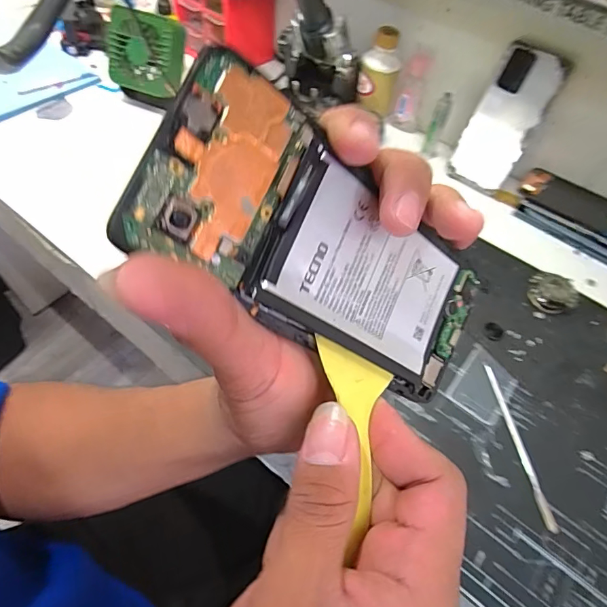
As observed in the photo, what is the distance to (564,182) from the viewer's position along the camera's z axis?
1.776ft

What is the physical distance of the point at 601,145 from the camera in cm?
51.8

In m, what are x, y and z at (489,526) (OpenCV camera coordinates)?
(0.144, 0.174, 0.339)

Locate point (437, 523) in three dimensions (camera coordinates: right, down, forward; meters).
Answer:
(0.047, 0.076, 0.151)

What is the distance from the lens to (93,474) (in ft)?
0.851

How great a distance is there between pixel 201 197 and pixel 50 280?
126.6 centimetres

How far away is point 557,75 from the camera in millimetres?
474

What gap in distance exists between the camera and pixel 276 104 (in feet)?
0.464

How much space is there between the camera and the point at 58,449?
0.260 m

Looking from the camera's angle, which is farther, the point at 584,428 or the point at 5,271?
the point at 5,271

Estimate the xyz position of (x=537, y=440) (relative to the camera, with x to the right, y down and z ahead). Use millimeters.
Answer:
(203, 119, 378)

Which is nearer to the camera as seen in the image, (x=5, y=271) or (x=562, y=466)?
(x=562, y=466)

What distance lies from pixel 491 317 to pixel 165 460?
34.9 centimetres

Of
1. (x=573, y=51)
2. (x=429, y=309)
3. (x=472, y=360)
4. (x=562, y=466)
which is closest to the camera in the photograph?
(x=429, y=309)

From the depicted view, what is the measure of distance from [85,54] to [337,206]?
0.721 m

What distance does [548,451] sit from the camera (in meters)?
0.373

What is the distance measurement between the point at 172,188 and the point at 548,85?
1.675 ft

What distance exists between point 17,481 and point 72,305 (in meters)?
1.167

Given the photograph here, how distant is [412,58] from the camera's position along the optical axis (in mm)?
561

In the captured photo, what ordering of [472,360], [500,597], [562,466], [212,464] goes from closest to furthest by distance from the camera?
[212,464]
[500,597]
[562,466]
[472,360]

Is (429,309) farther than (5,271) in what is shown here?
No

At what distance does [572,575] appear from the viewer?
1.054 feet

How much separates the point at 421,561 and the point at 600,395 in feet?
1.162
